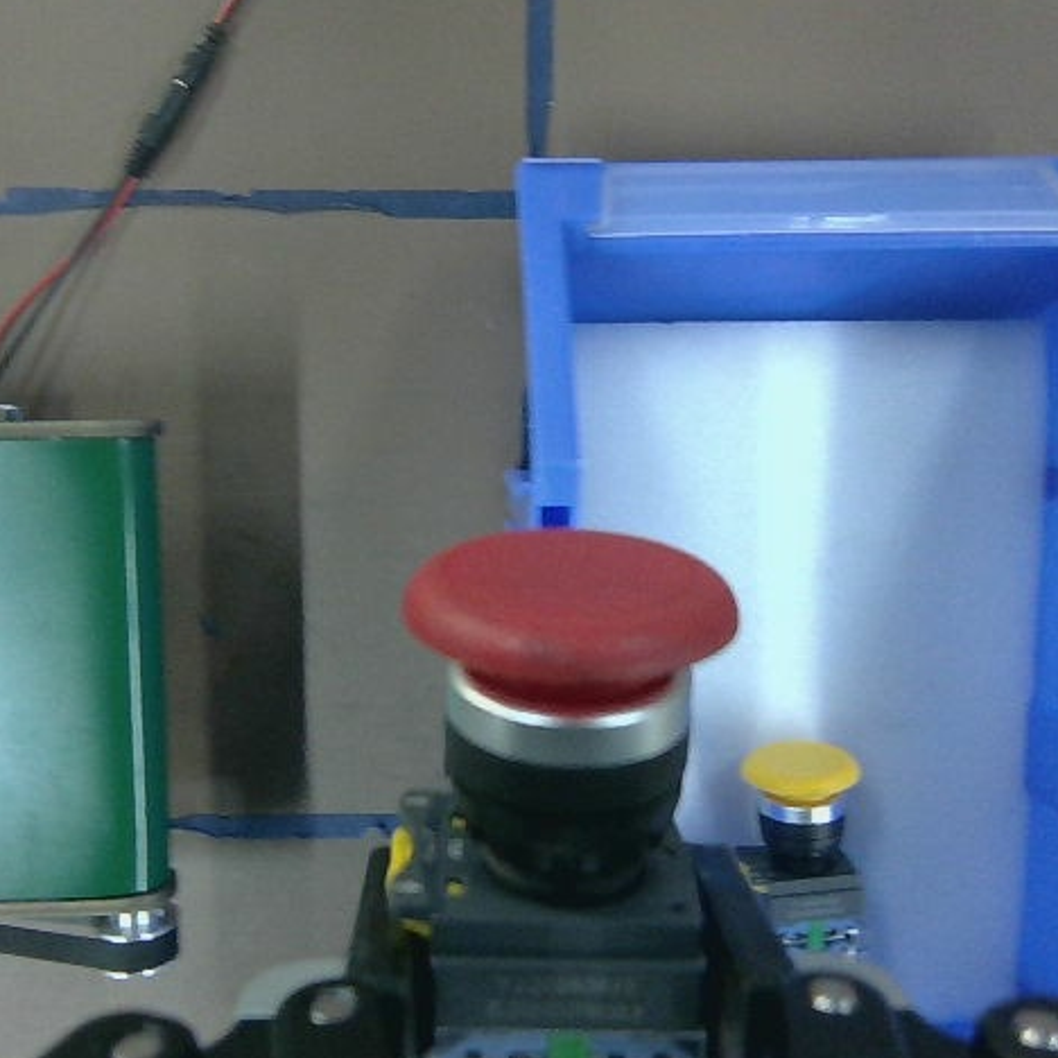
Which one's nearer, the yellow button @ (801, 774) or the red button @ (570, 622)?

red button

